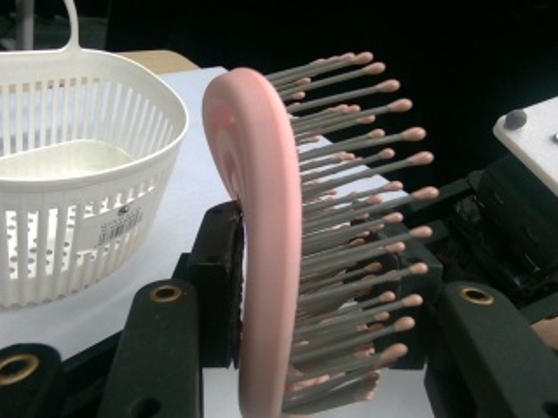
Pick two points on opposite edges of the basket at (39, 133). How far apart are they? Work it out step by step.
Actual span ≈ 15.0 cm
Edge pixels: (40, 51), (40, 302)
Apparent span = 302 - 51 = 251 px
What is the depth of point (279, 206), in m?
0.061
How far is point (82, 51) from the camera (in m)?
0.247
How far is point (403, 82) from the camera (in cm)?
120.7
